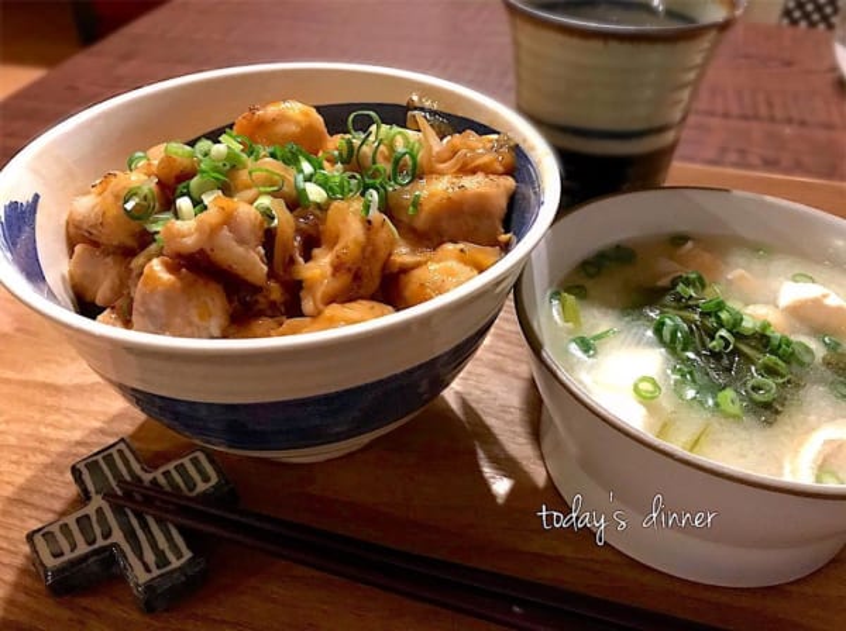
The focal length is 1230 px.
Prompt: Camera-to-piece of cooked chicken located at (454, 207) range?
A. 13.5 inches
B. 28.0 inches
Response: A

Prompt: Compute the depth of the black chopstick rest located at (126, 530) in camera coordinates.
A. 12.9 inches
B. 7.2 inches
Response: A

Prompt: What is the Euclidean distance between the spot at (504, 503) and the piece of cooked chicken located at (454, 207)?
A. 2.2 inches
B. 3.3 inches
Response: B

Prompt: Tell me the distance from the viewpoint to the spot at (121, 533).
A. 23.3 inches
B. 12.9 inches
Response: B

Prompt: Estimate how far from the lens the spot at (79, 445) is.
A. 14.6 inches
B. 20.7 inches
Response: A

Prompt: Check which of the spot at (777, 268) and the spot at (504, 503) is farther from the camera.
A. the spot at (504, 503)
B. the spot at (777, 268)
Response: B

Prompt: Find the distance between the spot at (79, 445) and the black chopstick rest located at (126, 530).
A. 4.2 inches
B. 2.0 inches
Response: B

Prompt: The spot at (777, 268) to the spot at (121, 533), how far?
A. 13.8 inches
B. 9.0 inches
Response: B

